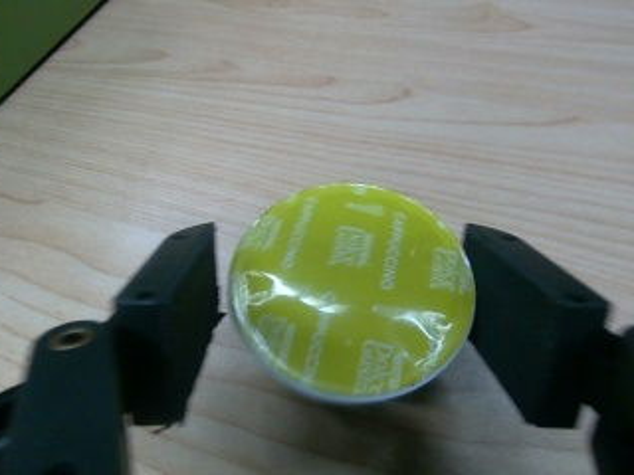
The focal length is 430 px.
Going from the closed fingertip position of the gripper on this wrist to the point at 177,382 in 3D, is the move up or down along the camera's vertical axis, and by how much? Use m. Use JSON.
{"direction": "down", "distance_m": 0.018}

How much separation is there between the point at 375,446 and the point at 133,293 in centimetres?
7.4

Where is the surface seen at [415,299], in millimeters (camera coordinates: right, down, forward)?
(17, 11, 76)

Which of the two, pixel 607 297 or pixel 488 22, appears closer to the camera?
pixel 607 297

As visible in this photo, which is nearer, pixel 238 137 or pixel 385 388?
pixel 385 388

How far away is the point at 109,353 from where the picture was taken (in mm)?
60

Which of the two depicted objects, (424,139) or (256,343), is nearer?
(256,343)

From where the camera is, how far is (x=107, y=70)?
0.198 meters

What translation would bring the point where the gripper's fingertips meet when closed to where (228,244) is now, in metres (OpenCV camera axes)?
(-0.032, -0.004, 0.029)

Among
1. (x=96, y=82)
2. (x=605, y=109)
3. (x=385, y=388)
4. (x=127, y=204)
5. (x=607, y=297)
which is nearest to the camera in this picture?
(x=385, y=388)

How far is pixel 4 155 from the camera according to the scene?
0.168 meters

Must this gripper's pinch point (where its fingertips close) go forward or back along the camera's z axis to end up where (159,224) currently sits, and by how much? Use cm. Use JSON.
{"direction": "forward", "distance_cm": 3.5}

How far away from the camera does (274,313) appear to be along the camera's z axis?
74mm

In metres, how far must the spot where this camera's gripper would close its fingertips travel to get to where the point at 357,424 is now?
0.042

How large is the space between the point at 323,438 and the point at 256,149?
106mm

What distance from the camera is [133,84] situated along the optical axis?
19.1cm

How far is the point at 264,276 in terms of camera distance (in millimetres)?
78

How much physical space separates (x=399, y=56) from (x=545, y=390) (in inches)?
6.50

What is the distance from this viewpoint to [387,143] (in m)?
0.166

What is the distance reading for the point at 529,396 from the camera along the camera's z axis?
0.074 meters

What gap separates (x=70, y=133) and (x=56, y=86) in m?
0.036

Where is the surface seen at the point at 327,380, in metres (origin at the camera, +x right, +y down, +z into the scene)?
(0.002, 0.023, 0.068)

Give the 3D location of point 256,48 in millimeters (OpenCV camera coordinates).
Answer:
(-29, -90, 204)

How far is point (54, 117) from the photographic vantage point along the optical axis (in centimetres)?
18.0

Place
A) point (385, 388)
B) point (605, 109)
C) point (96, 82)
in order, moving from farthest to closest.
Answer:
point (96, 82) → point (605, 109) → point (385, 388)

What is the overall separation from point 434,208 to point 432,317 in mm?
80

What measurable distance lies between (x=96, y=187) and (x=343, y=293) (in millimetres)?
124
